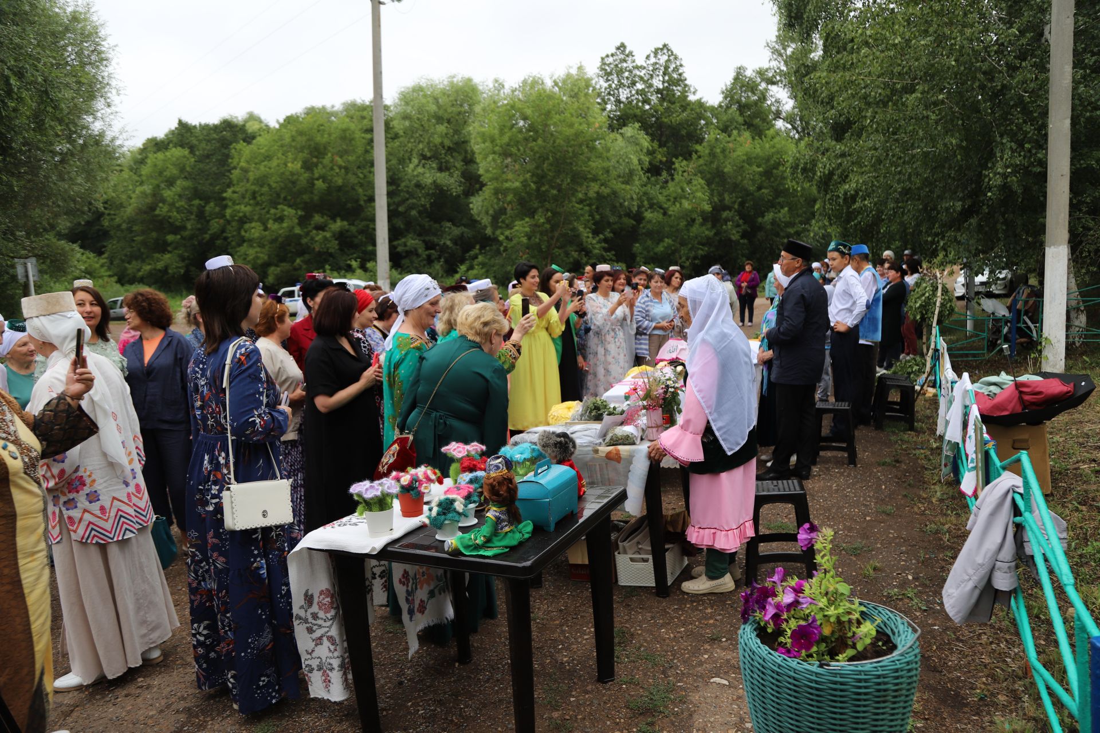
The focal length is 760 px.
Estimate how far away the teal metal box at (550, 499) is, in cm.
326.2
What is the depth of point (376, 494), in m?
3.25
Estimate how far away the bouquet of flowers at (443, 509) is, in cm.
314.5
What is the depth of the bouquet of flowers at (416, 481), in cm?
341.2
